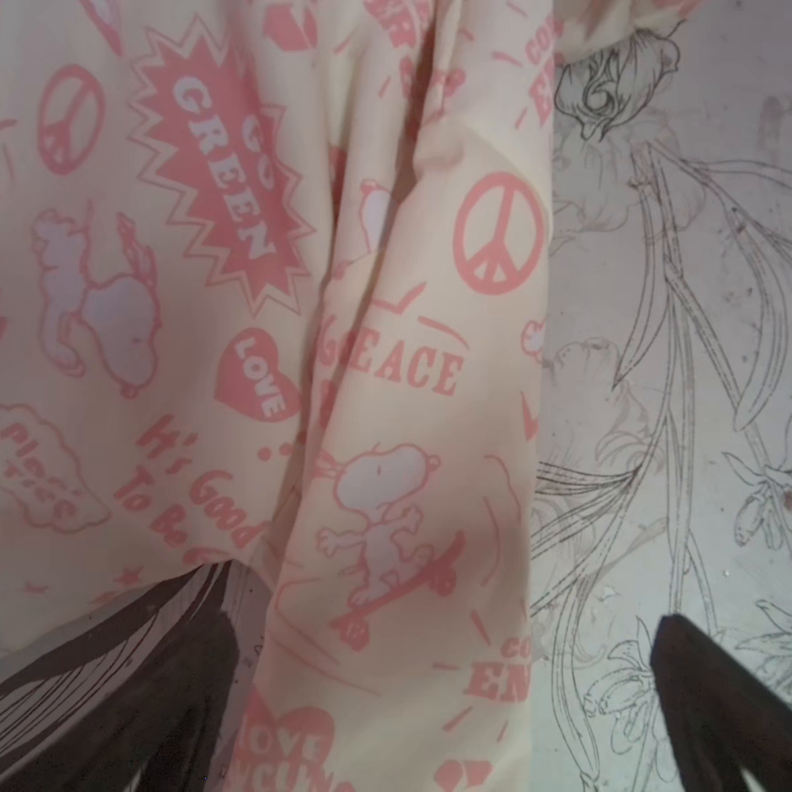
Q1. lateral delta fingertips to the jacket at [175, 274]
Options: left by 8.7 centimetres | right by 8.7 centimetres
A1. left by 8.7 centimetres

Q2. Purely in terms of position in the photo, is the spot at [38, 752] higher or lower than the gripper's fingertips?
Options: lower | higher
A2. lower

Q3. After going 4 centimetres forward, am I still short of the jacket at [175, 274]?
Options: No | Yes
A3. Yes

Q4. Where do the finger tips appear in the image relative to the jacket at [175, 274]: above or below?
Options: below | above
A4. below

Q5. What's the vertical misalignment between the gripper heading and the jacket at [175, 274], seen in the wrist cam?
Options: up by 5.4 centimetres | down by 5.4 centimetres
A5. up by 5.4 centimetres

